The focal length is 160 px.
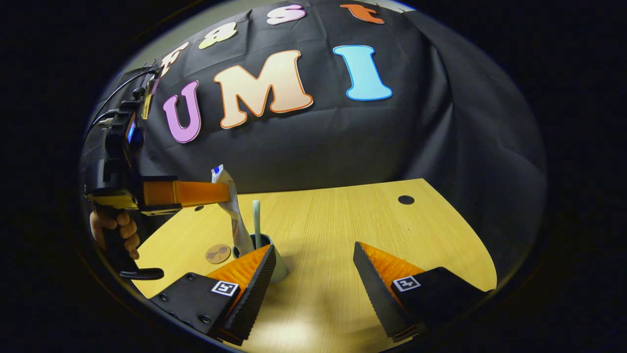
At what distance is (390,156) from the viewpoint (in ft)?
1.795

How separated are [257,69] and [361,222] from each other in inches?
27.04

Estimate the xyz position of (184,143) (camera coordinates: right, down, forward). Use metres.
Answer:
(-0.601, -0.195, 0.523)

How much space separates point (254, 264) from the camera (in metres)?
0.102

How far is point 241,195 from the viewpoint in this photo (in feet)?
2.218

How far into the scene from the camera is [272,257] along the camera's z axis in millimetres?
128

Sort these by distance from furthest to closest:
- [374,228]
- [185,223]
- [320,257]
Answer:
[185,223] → [374,228] → [320,257]

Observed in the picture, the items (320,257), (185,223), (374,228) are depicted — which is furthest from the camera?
(185,223)

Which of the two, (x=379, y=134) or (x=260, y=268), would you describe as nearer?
(x=260, y=268)

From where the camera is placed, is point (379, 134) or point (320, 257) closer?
point (320, 257)

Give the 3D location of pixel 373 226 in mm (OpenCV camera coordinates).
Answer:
(146, 130, 355)

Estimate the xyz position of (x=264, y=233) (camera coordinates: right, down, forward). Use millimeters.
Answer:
(-139, 168, 404)

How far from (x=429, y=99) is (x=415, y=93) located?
83mm

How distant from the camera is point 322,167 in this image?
588 millimetres

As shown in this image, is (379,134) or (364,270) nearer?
(364,270)

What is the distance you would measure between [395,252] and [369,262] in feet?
0.732

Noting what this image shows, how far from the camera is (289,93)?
466 mm

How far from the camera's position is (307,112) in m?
0.495

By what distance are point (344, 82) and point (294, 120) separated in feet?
0.795

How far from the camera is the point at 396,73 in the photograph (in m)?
0.403

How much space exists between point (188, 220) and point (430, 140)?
1.108 m

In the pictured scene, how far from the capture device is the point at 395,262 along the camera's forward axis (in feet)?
0.311

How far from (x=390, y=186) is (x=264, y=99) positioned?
587mm
